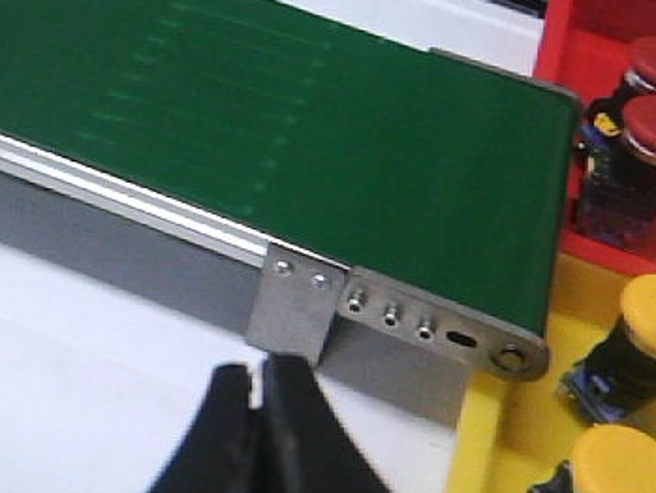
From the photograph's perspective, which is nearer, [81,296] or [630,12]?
[81,296]

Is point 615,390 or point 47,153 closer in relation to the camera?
point 47,153

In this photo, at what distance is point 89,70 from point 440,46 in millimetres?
261

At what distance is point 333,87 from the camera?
424mm

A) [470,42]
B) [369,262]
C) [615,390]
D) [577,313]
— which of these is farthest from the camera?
[470,42]

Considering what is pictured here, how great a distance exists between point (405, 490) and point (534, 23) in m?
0.356

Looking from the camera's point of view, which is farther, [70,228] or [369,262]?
[70,228]

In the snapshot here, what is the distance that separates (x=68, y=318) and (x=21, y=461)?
0.067 m

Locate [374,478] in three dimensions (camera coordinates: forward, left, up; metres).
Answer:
(0.087, -0.004, -0.021)

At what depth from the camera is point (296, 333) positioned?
394 millimetres

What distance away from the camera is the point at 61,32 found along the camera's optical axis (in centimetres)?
41.2

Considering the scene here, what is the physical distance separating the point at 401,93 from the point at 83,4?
0.157 metres

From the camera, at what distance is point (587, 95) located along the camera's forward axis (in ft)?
1.881

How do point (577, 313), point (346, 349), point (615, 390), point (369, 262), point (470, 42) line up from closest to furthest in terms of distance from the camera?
point (369, 262) < point (615, 390) < point (346, 349) < point (577, 313) < point (470, 42)

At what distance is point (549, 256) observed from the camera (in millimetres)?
385

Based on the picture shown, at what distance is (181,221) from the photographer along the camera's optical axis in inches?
14.47

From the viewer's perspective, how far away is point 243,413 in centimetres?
9.8

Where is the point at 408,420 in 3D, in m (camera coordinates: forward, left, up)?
(0.405, -0.034, -0.073)

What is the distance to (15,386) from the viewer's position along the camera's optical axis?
14.76 inches

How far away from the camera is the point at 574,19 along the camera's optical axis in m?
0.601

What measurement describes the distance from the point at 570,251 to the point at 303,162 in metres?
0.138

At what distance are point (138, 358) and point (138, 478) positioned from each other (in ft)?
0.175

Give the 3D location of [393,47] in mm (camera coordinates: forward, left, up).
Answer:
(452, -32, 97)
